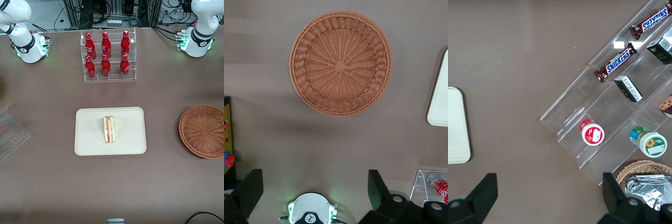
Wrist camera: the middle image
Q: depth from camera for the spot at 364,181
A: Measured from the camera, the spot at 364,181 is 706mm away.
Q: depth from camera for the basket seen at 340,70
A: Measured from the camera, the basket seen at 340,70 is 563mm away.
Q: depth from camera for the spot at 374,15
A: Measured from the camera, the spot at 374,15 is 532mm away.
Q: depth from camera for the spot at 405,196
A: Measured from the camera, the spot at 405,196 is 736mm away.
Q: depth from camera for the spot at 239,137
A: Measured from the camera, the spot at 239,137 is 629mm away.
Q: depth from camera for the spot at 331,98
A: Measured from the camera, the spot at 331,98 is 587mm away.
